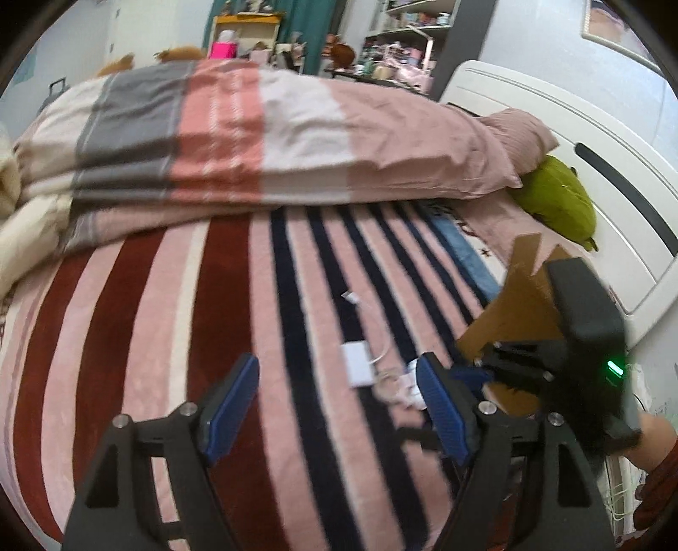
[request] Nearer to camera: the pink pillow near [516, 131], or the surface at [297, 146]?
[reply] surface at [297, 146]
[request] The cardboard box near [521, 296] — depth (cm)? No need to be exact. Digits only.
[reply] 22
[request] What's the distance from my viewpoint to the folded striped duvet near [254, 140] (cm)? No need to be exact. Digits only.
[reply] 39
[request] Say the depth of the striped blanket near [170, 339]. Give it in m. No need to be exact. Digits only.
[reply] 0.24
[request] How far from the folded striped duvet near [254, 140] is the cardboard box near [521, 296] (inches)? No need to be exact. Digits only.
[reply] 18
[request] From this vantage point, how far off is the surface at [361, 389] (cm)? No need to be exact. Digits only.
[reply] 27
